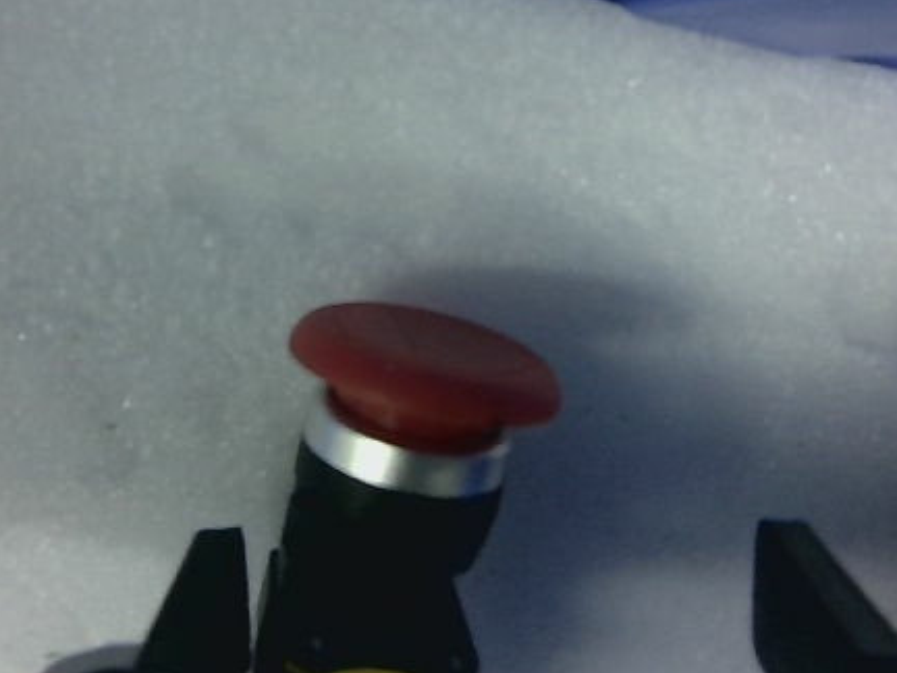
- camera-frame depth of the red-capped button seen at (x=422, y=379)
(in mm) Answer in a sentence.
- The z-distance from the camera to the red-capped button seen at (x=422, y=379) is 131 millimetres.
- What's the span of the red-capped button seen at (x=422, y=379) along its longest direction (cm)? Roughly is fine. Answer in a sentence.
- In real life, the red-capped button seen at (x=422, y=379) is about 4 centimetres long.
